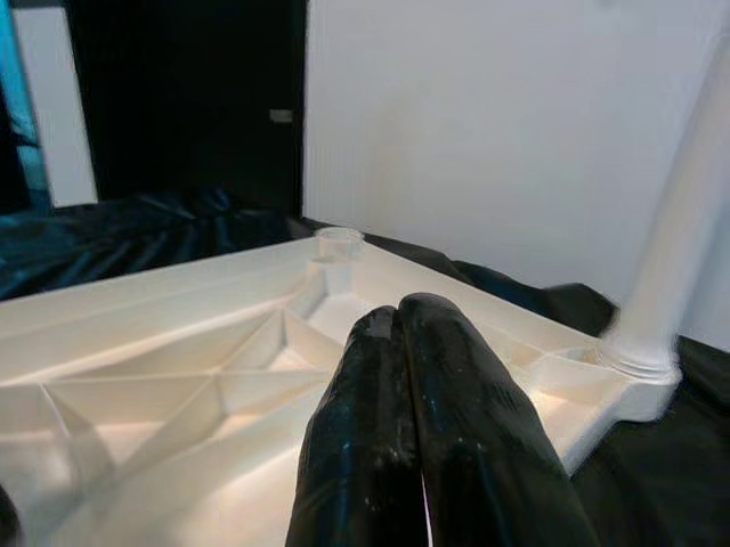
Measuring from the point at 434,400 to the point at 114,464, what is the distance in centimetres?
25.7

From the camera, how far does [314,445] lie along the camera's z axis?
0.061 m

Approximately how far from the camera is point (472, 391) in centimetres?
6.2

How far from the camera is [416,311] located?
0.083 metres

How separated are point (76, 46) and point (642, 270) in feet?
3.455

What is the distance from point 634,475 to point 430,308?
0.894 feet

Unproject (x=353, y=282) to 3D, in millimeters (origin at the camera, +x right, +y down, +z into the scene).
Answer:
(-14, 15, 448)

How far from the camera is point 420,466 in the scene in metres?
0.060

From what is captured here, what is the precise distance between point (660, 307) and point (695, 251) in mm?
43

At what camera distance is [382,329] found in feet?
0.273

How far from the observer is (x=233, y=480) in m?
0.235

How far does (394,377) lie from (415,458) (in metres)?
0.013

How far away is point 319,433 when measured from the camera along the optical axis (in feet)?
0.203

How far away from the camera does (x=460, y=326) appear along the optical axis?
0.077 m

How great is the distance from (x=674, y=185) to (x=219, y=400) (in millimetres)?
325

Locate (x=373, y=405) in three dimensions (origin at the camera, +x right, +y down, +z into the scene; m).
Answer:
(0.001, 0.019, 0.064)

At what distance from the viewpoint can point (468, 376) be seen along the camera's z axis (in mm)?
64

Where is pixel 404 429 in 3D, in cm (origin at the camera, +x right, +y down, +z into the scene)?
(0.5, 2.2, 6.2)
